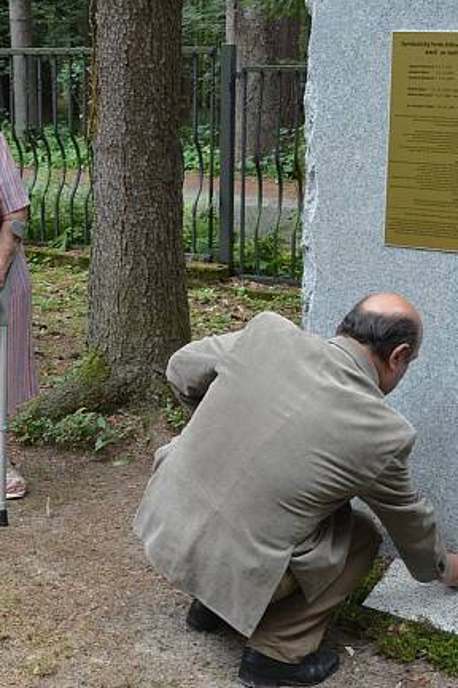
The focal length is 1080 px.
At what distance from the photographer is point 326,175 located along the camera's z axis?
12.6 feet

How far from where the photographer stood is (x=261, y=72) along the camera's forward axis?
8073mm

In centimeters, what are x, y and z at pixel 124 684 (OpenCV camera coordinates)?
(-32, 104, 334)

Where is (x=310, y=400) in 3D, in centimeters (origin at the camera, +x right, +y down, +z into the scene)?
(23, 16, 301)

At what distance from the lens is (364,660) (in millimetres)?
3485

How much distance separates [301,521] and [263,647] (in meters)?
0.49

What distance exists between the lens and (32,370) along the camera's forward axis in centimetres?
477

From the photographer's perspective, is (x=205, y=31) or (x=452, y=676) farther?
(x=205, y=31)

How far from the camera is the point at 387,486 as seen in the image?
3.09 m

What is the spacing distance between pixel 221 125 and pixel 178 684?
5.74 m

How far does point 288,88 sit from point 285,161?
3.74m

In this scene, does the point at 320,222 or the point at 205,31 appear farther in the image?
the point at 205,31

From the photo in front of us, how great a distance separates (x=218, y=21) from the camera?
21.1 metres

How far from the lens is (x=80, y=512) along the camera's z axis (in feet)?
15.2

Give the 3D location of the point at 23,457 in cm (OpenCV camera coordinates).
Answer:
(-99, 54, 520)

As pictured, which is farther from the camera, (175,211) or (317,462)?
(175,211)

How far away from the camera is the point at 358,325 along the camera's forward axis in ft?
10.5

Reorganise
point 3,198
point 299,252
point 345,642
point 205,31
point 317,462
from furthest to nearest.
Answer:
point 205,31 → point 299,252 → point 3,198 → point 345,642 → point 317,462

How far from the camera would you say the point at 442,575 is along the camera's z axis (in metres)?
3.63

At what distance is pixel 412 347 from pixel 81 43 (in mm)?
20688

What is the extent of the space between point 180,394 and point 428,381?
0.91 metres

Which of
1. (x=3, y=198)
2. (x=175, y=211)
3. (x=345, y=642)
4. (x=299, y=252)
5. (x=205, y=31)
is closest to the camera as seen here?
(x=345, y=642)

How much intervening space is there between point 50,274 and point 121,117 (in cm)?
389
